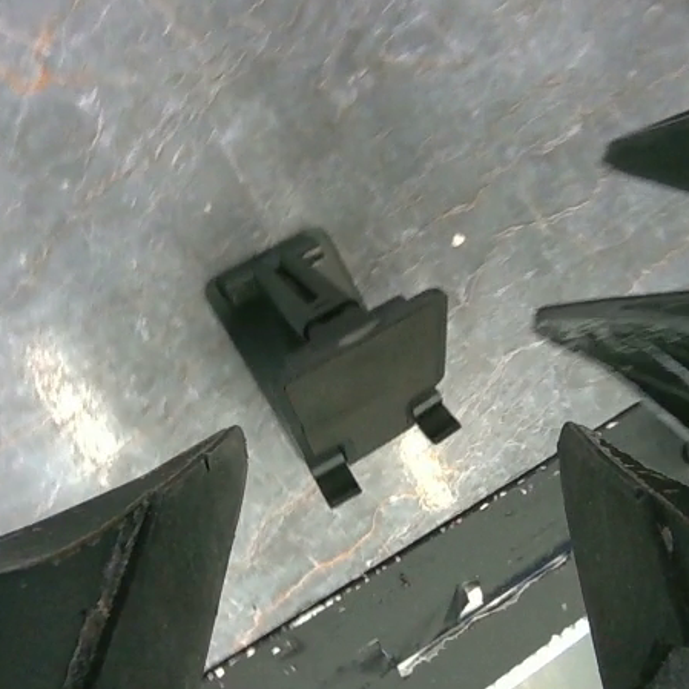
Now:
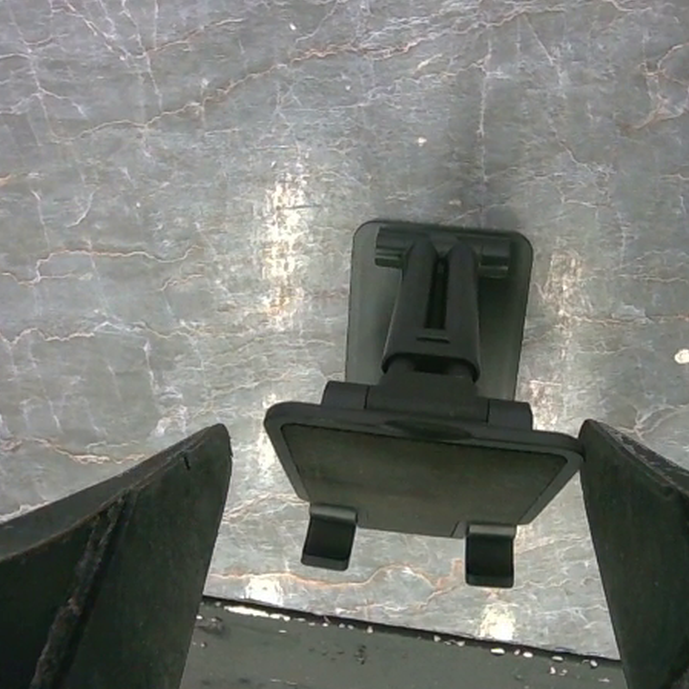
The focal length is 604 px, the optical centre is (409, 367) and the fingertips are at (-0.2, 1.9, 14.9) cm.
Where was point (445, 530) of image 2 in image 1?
[402, 422]
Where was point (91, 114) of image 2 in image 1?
out of view
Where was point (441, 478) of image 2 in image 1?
[384, 366]
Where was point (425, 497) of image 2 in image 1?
[382, 393]
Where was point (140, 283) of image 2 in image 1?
[66, 436]
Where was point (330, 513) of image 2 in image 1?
[327, 467]
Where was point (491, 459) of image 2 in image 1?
[403, 328]
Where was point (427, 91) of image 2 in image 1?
[190, 174]
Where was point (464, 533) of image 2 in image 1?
[412, 419]
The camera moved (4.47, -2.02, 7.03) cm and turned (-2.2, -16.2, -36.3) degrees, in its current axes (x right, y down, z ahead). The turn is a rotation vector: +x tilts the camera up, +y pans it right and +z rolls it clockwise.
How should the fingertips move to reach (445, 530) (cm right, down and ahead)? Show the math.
In image 1: (402, 422)
Lens distortion: small
Without the rotation = (402, 422) rotated by (2.2, 16.2, 36.3) degrees = (539, 440)
Shift in x = 539 - 445 = 94 px
Pixels from centre = 539 - 409 = 130 px
Depth = (focal length × move right - pixels from centre × move ahead) / shift = (604 × 4.47 - 130 × 7.03) / 94 = (2699.88 - 913.9) / 94 = 1785.98 / 94 = 19.0 cm
Right of the camera = (x - centre x) × depth / focal length = (445 - 409) × 19.0 / 604 = 1.1 cm
Down from the camera = (y - centre y) × depth / focal length = (530 - 367) × 19.0 / 604 = 5.1 cm
From the fingertips = (right, down, depth) - fingertips = (1.1, 5.1, 19.0) - (-0.2, 1.9, 14.9) = (1.3, 3.2, 4.1) cm
Would closing now pinch that exact spot? no
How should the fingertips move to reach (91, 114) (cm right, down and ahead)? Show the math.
In image 1: out of view, so can't triangulate
Depth ≈ 23.4 cm
Right of the camera ≈ -12.5 cm
Down from the camera ≈ -9.9 cm
From the fingertips = (right, down, depth) - fingertips = (-12.5, -9.9, 23.4) - (-0.2, 1.9, 14.9) = (-12.3, -11.8, 8.5) cm
Would closing now pinch that exact spot? no
